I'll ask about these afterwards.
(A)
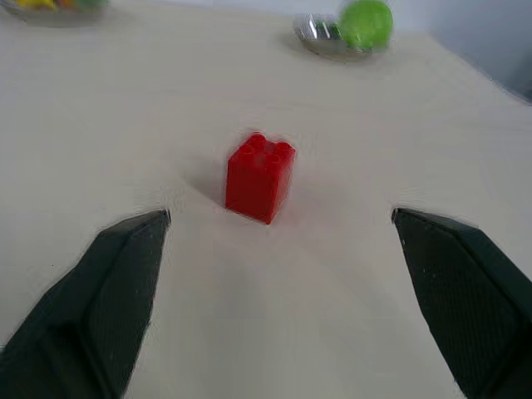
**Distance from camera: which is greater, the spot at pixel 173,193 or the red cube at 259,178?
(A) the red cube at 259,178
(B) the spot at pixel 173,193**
(B) the spot at pixel 173,193

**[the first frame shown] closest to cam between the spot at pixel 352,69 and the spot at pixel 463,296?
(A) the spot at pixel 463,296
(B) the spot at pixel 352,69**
(A) the spot at pixel 463,296

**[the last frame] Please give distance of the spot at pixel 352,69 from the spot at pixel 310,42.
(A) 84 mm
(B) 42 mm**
(A) 84 mm

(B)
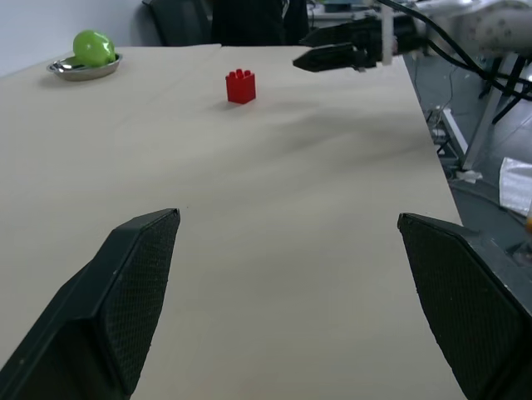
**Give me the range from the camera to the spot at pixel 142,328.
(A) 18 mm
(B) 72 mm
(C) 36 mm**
(B) 72 mm

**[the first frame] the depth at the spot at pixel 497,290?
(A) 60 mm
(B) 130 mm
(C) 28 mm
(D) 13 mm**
(A) 60 mm

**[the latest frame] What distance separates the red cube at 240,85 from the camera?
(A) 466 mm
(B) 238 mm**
(A) 466 mm

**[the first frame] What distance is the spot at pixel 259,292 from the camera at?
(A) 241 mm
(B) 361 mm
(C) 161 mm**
(C) 161 mm

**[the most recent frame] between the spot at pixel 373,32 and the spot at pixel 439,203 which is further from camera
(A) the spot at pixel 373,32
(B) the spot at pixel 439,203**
(A) the spot at pixel 373,32

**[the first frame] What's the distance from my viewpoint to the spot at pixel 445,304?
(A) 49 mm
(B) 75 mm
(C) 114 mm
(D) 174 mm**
(B) 75 mm

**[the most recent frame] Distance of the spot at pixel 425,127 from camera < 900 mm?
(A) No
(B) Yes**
(B) Yes

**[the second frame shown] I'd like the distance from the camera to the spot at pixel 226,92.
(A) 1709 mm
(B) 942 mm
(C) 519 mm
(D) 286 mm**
(C) 519 mm

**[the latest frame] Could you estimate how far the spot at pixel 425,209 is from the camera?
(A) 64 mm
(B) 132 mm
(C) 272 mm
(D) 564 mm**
(C) 272 mm

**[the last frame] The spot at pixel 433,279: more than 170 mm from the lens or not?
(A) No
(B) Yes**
(A) No

